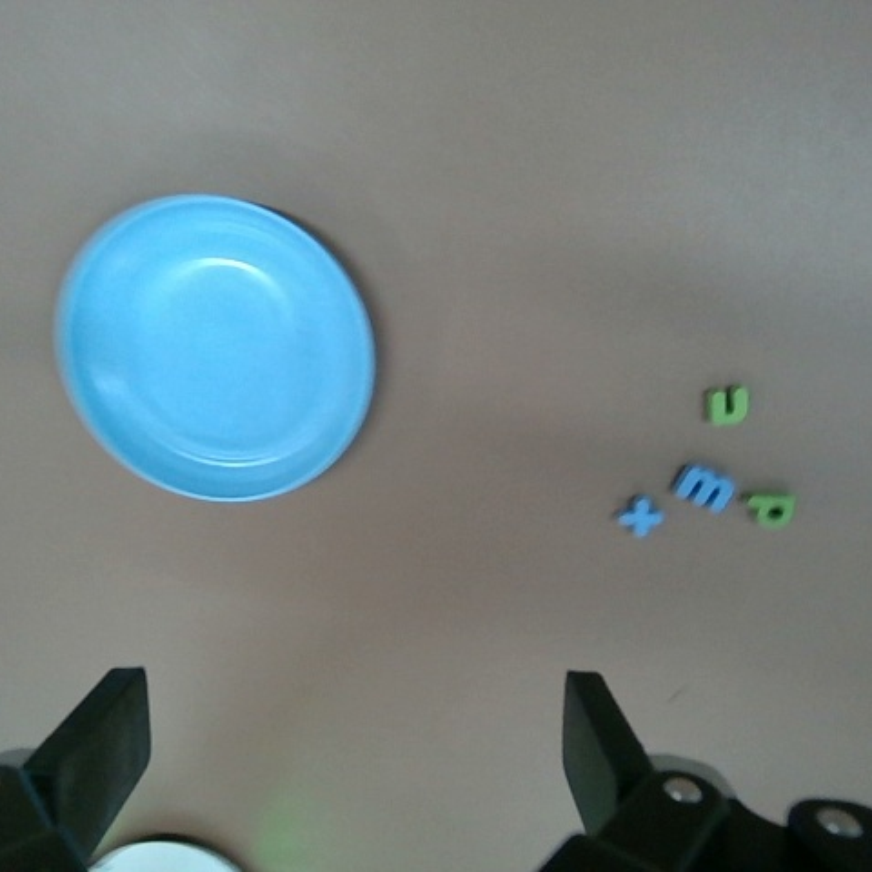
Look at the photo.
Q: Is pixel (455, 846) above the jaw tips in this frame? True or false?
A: False
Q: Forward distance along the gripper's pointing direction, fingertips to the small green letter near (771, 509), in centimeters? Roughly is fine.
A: Approximately 33 cm
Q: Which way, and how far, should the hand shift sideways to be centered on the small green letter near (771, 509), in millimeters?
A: Right by 274 mm
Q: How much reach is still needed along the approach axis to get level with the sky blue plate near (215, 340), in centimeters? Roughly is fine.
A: Approximately 31 cm
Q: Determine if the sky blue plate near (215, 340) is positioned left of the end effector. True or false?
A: True
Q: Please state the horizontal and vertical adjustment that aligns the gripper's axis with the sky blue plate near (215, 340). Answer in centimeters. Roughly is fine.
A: Left by 11 cm / up by 10 cm
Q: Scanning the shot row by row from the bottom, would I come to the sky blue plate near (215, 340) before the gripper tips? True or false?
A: False
